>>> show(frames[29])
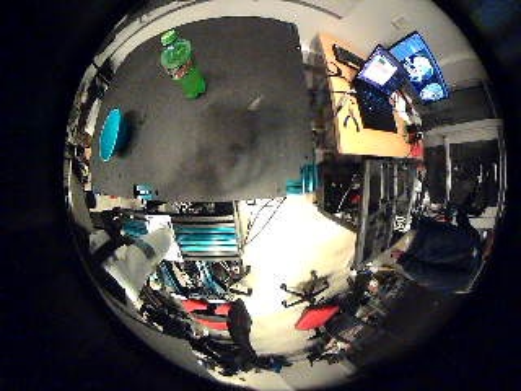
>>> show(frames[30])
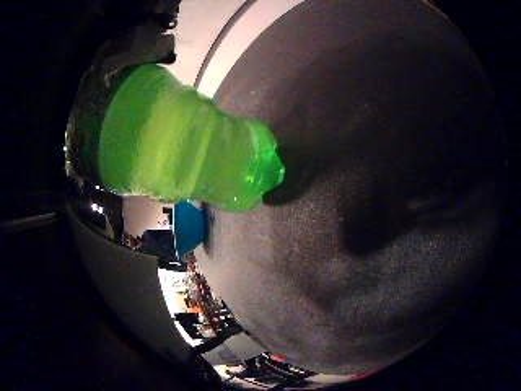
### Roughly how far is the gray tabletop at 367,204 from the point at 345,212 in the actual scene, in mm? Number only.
13

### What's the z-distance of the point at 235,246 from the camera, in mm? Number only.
139

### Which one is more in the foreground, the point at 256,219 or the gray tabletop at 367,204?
gray tabletop at 367,204

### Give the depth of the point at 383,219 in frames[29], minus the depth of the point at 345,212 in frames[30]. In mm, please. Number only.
390

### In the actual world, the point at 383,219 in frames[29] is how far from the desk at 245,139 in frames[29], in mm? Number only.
676

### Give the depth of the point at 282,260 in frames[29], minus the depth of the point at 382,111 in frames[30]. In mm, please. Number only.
1322

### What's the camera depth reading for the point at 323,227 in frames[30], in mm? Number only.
72

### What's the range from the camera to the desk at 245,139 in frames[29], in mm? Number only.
329

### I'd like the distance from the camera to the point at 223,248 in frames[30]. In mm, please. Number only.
163

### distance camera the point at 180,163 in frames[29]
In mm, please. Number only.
272

